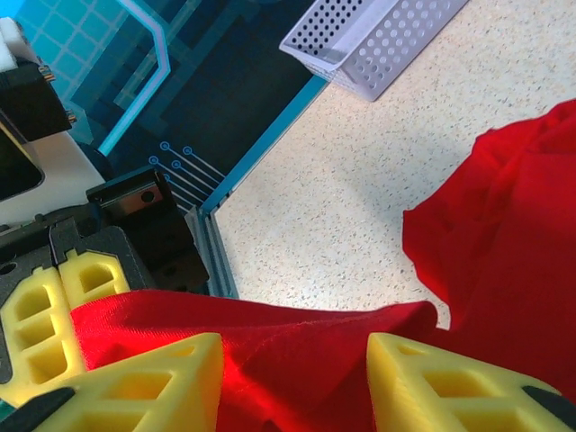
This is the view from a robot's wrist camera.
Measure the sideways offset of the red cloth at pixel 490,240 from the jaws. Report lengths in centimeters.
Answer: I'd say 14.2 centimeters right.
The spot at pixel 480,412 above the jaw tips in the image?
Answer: No.
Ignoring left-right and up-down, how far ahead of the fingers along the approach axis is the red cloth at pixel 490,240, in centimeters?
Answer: 15.0 centimeters ahead.
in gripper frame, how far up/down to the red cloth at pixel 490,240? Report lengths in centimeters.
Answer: The gripper should go 5.2 centimeters down.
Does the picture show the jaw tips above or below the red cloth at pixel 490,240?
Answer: The jaw tips appear below the red cloth at pixel 490,240 in the picture.
